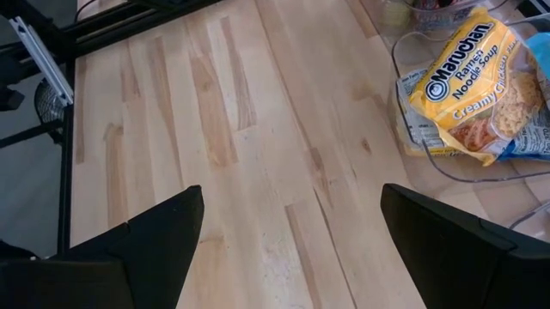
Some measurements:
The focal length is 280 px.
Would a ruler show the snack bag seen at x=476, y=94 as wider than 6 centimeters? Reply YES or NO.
YES.

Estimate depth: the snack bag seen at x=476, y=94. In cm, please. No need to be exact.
27 centimeters.

